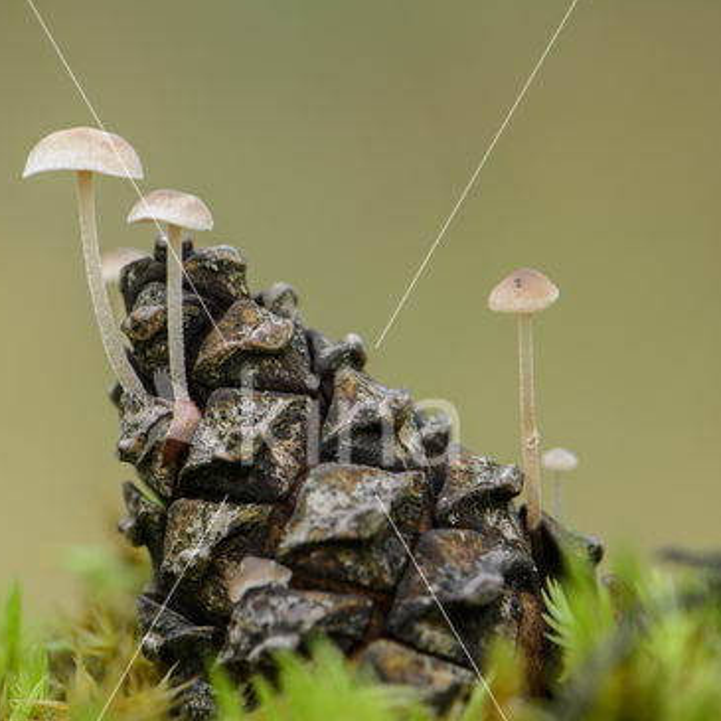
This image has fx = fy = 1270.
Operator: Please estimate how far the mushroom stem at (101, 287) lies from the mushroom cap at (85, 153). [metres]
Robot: It's about 0.014 metres.
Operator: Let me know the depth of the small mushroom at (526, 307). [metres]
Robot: Depth: 0.124 metres.
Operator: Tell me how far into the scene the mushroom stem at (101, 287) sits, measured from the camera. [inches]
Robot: Around 5.0 inches.
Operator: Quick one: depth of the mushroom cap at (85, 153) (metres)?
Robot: Around 0.120 metres.
